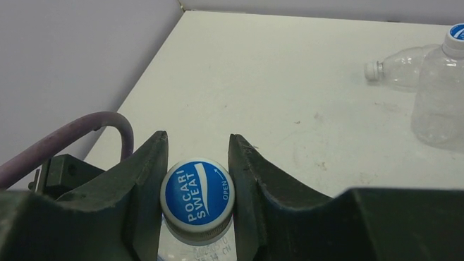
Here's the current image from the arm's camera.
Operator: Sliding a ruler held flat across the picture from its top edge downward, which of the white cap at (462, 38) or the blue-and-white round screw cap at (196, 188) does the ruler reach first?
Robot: the white cap
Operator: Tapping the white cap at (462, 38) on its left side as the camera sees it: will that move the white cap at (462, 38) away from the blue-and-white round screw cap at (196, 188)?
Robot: yes
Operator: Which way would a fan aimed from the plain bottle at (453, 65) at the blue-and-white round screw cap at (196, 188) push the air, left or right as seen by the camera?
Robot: left
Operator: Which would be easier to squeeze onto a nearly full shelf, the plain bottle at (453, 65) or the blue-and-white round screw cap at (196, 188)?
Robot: the blue-and-white round screw cap
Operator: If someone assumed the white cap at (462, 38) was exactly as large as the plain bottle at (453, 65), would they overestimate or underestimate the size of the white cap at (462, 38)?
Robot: overestimate
